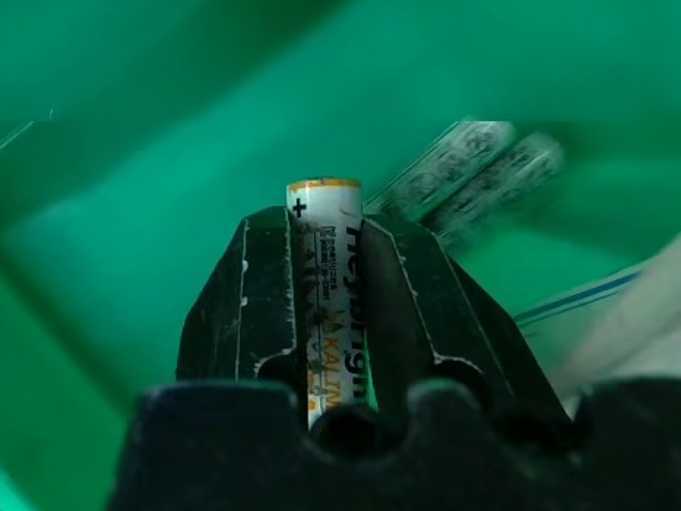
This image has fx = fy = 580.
I want to know how far the spot at (x=293, y=135) is from the camera. Use cm. Round it. 14 cm.
does the battery at (x=328, y=253) sit closer to the lens than the spot at (x=509, y=387) does
Yes or no? No.
Of the two, the spot at (x=285, y=45) and the spot at (x=405, y=231), which is closest to the camera? The spot at (x=405, y=231).
What's the length of the vector from the battery at (x=328, y=253) to the spot at (x=509, y=387), in cm? Round it. 5 cm.
